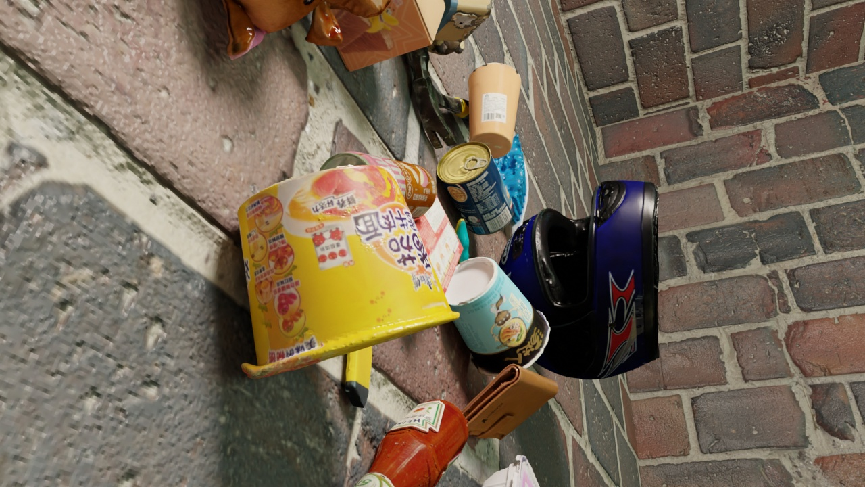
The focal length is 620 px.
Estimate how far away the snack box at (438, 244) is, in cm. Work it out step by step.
Endpoints: (417, 218), (446, 288)
True size ≈ 8.2 cm
Size in the image = √((446 - 417)² + (288 - 218)²) = 76 px
Distance from the camera = focal length · true size / size in the image = 620 · 8.2 / 76 = 66.9 cm
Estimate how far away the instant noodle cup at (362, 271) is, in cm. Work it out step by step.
Endpoints: (243, 372), (458, 314)
True size ≈ 14.8 cm
Size in the image = √((458 - 243)² + (372 - 314)²) = 223 px
Distance from the camera = focal length · true size / size in the image = 620 · 14.8 / 223 = 41.1 cm
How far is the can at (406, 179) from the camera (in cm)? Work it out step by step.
Endpoints: (335, 154), (432, 205)
True size ≈ 10.3 cm
Size in the image = √((432 - 335)² + (205 - 154)²) = 110 px
Distance from the camera = focal length · true size / size in the image = 620 · 10.3 / 110 = 58.1 cm
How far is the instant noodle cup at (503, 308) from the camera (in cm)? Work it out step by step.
Endpoints: (455, 267), (537, 359)
True size ≈ 15.0 cm
Size in the image = √((537 - 455)² + (359 - 267)²) = 123 px
Distance from the camera = focal length · true size / size in the image = 620 · 15.0 / 123 = 75.6 cm
